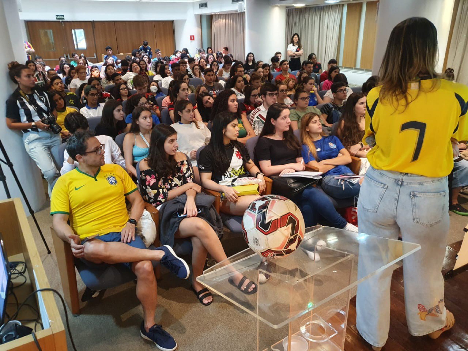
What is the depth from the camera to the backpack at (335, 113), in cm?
438.3
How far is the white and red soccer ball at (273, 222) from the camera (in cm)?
147.7
